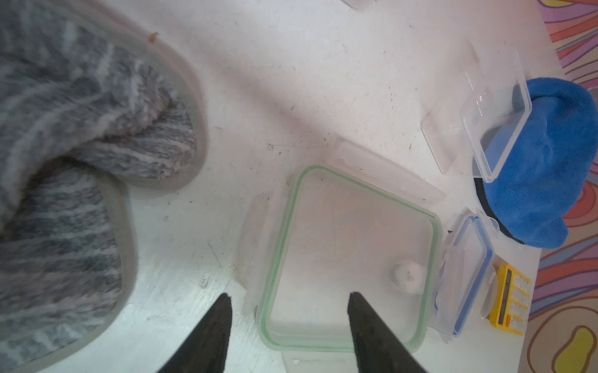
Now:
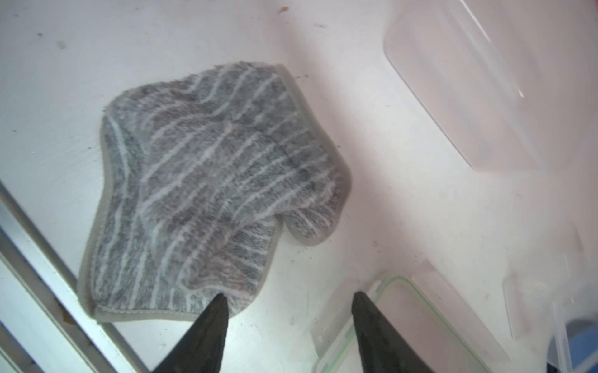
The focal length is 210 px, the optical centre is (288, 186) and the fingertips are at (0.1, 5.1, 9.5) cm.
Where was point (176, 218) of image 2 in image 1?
out of view
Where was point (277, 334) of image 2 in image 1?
[192, 307]
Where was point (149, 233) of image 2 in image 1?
out of view
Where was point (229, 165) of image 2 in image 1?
out of view
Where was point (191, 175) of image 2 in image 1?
out of view
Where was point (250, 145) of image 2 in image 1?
out of view
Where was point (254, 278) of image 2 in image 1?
[106, 267]
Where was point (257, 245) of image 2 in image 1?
[80, 224]
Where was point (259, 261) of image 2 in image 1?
[101, 243]
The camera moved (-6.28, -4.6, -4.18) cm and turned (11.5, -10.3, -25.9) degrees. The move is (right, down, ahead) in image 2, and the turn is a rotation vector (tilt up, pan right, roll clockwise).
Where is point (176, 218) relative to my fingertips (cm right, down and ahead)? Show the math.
Same point in image 1: out of view, so can't triangulate
Estimated depth ≈ 11.4 cm
Right of the camera = (x - centre x) × depth / focal length = (176 - 288) × 11.4 / 210 = -6.1 cm
Down from the camera = (y - centre y) × depth / focal length = (218 - 186) × 11.4 / 210 = 1.7 cm
Offset = (right, down, depth) - fingertips = (-6.1, 1.7, 11.4) - (0.1, 5.1, 9.5) = (-6.2, -3.4, 1.9) cm
Between the fingers? no
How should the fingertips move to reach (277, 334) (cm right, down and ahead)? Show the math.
Same point in image 1: (192, 307)
Lens distortion: small
Corrected for the turn = (192, 307) rotated by (-11.5, 10.3, 25.9) degrees = (173, 304)
Shift in x = 173 - 277 = -104 px
Pixels from centre = 173 - 288 = -115 px
Depth = (focal length × move right - pixels from centre × move ahead) / shift = (210 × (-6.28) - (-115) × (-4.18)) / (-104) = (-1318.8 - 480.7) / (-104) = -1799.5 / (-104) = 17.3 cm
Right of the camera ≈ -0.9 cm
Down from the camera ≈ 11.4 cm
Offset = (right, down, depth) - fingertips = (-0.9, 11.4, 17.3) - (0.1, 5.1, 9.5) = (-1.0, 6.3, 7.8) cm
Between the fingers? no
